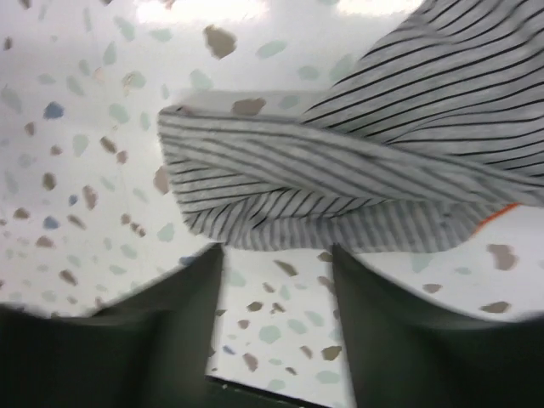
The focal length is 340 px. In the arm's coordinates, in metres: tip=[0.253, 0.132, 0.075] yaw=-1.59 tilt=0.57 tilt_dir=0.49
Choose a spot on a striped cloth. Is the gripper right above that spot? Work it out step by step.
Striped cloth: pixel (340, 170)
Going straight down, the gripper lands at: (296, 219)
Error right in the image: about 0.024 m
Error up in the image: about 0.034 m
Image right, in the arm's axes = (cos(yaw), sin(yaw)) = (cos(-1.59), sin(-1.59)) = (-0.019, -1.000)
Image up, in the arm's axes = (-sin(yaw), cos(yaw)) = (1.000, -0.019)
Move = error right * image right + error up * image up = 0.024 * (-0.019, -1.000) + 0.034 * (1.000, -0.019) = (0.034, -0.025) m
Goal = tip + move = (0.253, 0.132) + (0.034, -0.025) = (0.287, 0.107) m
Length of the move = sqrt(0.034^2 + (-0.025)^2) = 0.042 m
Lined up (within 0.02 m)? 0.042 >= 0.02, so no
